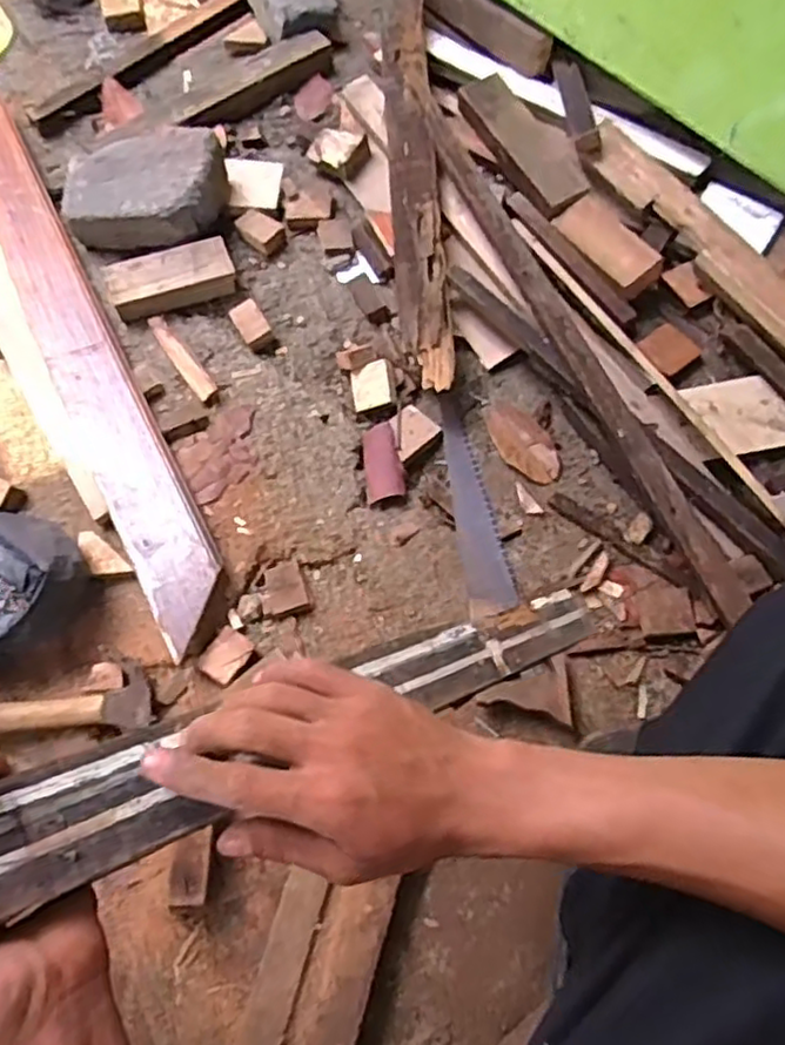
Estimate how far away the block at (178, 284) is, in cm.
99.4
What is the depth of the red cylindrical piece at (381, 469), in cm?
92.0
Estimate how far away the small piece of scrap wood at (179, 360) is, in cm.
96.7
